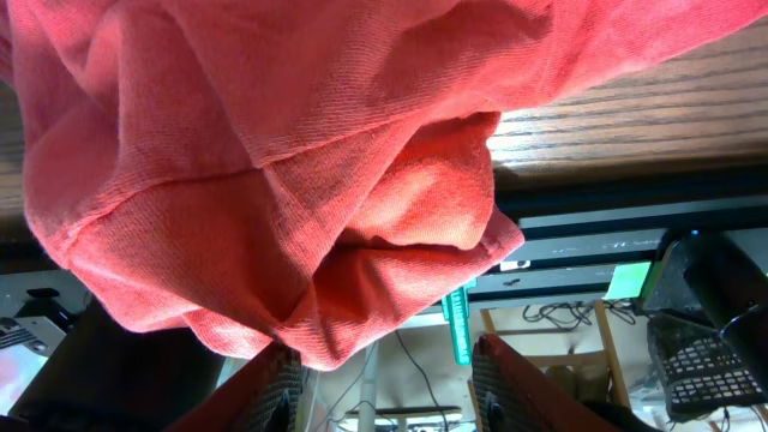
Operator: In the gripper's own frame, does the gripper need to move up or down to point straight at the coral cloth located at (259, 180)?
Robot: Up
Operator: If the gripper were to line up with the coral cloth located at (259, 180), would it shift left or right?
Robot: Left
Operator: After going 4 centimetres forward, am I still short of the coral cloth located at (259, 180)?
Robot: Nope
